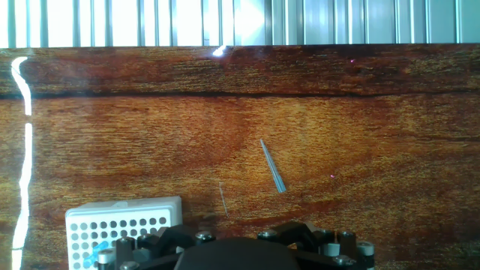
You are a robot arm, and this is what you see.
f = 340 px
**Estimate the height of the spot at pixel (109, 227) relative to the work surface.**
Roughly 5.5 centimeters.

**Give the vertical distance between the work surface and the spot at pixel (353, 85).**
Roughly 0.0 centimeters.

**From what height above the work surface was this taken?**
Roughly 41.9 centimeters.

